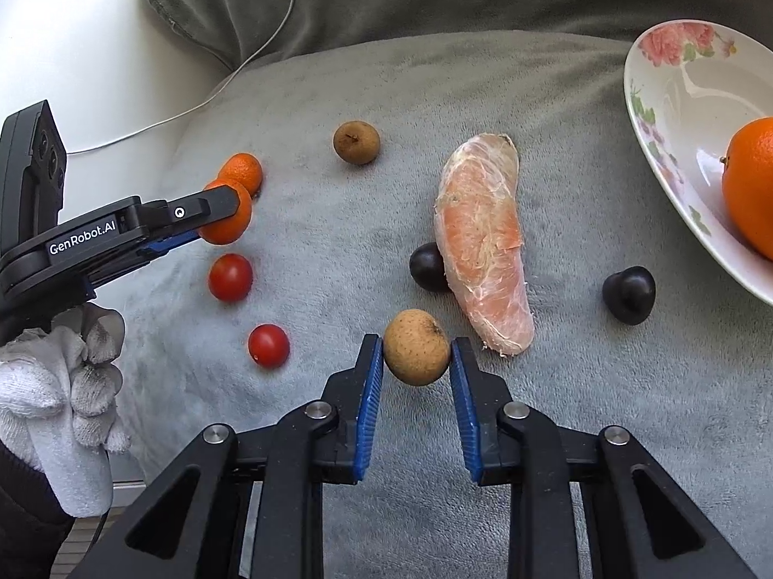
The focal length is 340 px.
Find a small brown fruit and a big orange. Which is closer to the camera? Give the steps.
Small brown fruit: at (414, 341), depth ≈ 11.3 cm
Big orange: at (223, 232), depth ≈ 17.4 cm
Depths: 11.3 < 17.4
Answer: small brown fruit
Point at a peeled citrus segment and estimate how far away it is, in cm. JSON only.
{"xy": [479, 235], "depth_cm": 12.9}
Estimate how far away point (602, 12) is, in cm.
16.9
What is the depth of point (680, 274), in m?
0.119
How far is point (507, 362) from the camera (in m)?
0.140
